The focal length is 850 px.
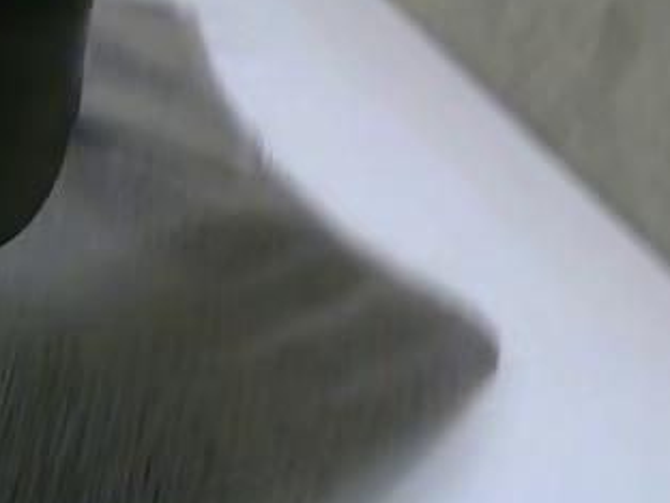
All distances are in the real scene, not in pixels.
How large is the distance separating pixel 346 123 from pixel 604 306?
18.5 centimetres

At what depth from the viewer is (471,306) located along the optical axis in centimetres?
39.8

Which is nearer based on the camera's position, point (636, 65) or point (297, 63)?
point (297, 63)

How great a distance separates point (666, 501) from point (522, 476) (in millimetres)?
88

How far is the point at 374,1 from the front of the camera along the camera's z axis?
2.238ft

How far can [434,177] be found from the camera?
482 mm

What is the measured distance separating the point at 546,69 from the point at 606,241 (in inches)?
5.99

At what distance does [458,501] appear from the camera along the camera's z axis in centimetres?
29.5

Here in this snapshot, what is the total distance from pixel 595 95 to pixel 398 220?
0.931 feet

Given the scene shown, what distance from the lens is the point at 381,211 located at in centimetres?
41.6

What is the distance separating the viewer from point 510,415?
0.35 m

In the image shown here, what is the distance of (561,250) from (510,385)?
168mm

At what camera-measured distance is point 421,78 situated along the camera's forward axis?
0.60 meters

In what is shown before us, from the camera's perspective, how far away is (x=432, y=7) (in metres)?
0.69

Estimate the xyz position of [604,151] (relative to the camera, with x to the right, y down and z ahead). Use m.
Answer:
(0.206, -0.076, 0.627)

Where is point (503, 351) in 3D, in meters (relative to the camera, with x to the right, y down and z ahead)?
(0.077, 0.045, 0.386)

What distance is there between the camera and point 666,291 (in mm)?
574

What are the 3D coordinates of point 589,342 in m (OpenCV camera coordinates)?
(0.134, 0.048, 0.442)

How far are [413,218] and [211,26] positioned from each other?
0.15 metres
